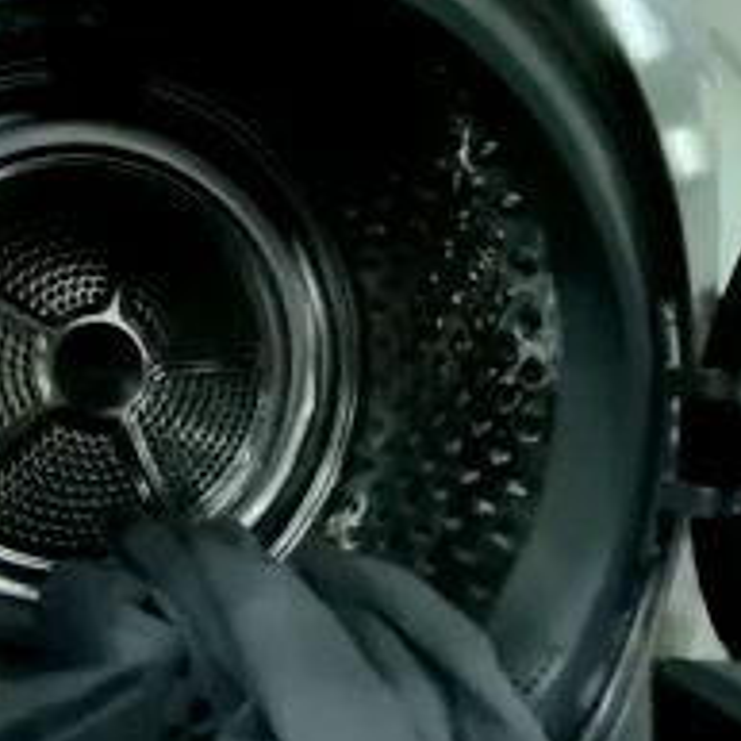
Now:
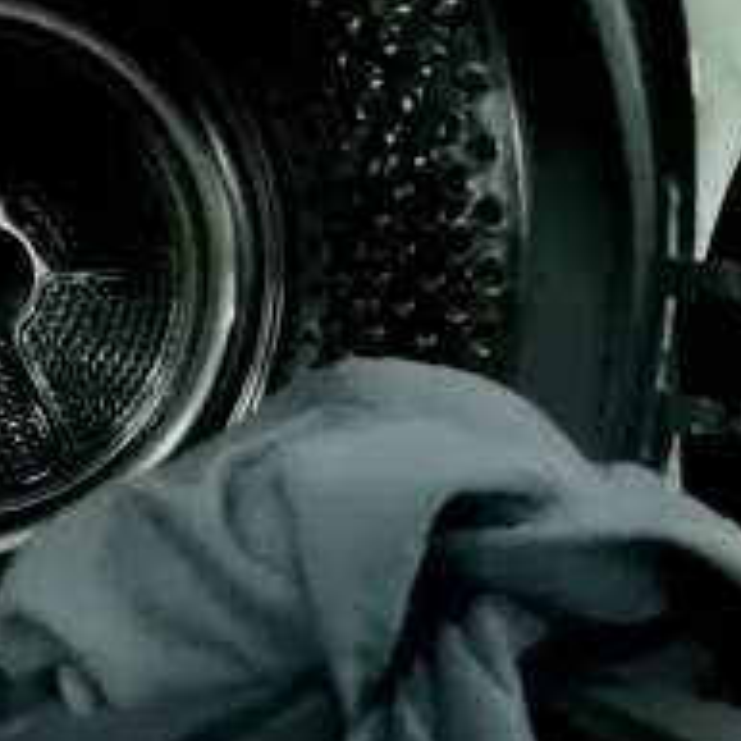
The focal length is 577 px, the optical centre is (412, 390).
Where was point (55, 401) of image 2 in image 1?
[157, 473]
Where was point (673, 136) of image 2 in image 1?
[669, 268]
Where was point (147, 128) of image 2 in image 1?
[240, 240]
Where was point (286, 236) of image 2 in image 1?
[359, 335]
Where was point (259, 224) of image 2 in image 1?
[336, 325]
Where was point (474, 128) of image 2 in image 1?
[516, 246]
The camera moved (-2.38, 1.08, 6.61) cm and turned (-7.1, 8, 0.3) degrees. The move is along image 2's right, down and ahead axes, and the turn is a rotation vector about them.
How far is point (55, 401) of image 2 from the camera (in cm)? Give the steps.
Same point in image 1: (157, 473)
Lens distortion: too large to triangulate
Estimated depth ≈ 49.1 cm
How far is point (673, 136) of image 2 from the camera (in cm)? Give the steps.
Same point in image 1: (669, 268)
Lens distortion: too large to triangulate
Estimated depth ≈ 25.0 cm
